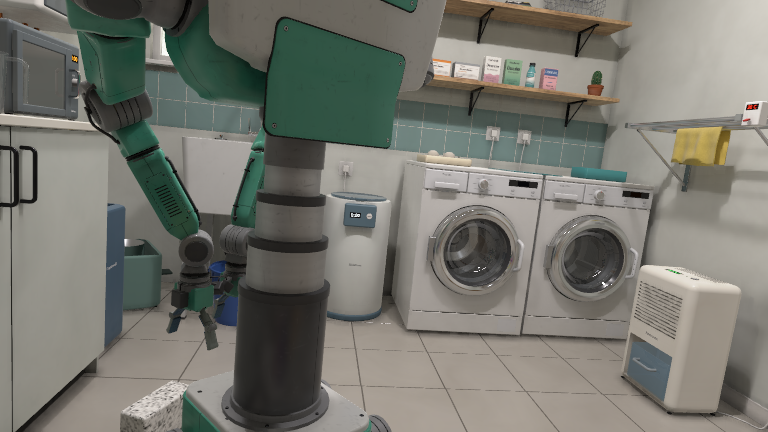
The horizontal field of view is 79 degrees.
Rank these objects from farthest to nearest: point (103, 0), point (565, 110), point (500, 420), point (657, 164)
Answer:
1. point (565, 110)
2. point (657, 164)
3. point (500, 420)
4. point (103, 0)

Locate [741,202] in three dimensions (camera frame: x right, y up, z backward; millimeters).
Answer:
(1496, 56, -1954)

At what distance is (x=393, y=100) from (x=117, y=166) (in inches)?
92.79

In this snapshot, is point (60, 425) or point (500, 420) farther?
point (500, 420)

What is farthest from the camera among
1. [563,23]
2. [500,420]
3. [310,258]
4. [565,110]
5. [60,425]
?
[565,110]

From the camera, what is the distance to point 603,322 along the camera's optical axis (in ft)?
8.194

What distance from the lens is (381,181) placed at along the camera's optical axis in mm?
2814

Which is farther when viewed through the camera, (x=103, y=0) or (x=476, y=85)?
(x=476, y=85)

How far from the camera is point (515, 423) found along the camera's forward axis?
1.620 meters

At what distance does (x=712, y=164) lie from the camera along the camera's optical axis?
1.946m

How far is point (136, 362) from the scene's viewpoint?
5.817 feet

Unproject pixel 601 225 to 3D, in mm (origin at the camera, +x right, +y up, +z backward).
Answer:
(1100, -48, -2361)

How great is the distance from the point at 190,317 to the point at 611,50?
2.843 m

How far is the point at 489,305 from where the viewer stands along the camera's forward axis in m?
2.380

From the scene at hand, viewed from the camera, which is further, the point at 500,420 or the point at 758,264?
the point at 758,264

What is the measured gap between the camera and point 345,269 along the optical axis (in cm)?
238.1

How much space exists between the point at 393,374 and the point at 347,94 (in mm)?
1424

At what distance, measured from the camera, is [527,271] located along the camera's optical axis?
2378mm

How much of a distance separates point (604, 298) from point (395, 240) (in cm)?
120.4

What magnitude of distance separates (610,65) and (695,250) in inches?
51.20

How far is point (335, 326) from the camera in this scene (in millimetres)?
2331

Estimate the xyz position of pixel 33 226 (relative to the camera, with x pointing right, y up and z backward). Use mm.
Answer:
(-898, -27, -1197)

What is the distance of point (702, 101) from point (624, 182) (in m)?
0.532
